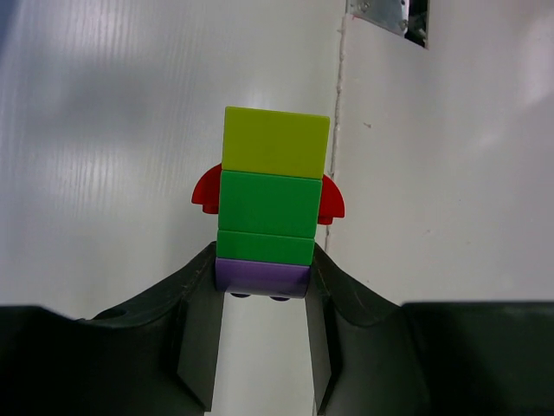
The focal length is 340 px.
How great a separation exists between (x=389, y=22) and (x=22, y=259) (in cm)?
44.3

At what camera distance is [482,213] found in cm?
47.9

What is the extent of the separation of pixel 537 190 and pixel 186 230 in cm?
55.9

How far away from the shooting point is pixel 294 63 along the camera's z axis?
13.90 inches

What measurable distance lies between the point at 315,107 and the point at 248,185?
0.910ft

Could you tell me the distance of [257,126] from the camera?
105 millimetres

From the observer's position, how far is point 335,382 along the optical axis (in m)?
0.07

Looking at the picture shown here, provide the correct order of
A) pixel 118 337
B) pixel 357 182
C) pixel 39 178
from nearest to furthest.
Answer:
1. pixel 118 337
2. pixel 39 178
3. pixel 357 182

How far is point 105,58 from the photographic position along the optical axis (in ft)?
0.90

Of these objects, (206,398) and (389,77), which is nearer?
(206,398)

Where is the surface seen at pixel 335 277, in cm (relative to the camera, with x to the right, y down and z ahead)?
(1.6, 2.1, 10.1)

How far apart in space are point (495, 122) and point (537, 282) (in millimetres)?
268

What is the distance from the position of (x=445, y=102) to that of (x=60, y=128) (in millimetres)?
439

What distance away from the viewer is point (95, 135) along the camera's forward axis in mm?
270

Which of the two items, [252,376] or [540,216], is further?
[540,216]

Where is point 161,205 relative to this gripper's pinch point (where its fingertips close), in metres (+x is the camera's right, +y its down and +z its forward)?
(-0.096, -0.021, 0.143)

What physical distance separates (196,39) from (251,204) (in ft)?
0.85

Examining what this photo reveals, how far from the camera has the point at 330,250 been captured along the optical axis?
0.36m

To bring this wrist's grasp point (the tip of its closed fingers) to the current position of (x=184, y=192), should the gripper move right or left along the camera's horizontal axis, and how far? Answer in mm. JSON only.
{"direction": "left", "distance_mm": 78}

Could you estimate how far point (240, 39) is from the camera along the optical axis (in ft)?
1.07

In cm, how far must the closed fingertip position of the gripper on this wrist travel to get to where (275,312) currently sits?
20.8

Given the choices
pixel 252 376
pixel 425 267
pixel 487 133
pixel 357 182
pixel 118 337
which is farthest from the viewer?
pixel 487 133

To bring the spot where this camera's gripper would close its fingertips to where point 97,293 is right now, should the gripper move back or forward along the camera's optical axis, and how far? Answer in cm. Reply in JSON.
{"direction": "forward", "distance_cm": 12.0}

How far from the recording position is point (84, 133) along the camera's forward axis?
267mm

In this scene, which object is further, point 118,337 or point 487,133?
point 487,133

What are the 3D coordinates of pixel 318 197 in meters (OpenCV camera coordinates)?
(0.012, -0.004, 0.111)

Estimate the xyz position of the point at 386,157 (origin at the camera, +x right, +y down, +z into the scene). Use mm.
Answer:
(126, -60, 401)
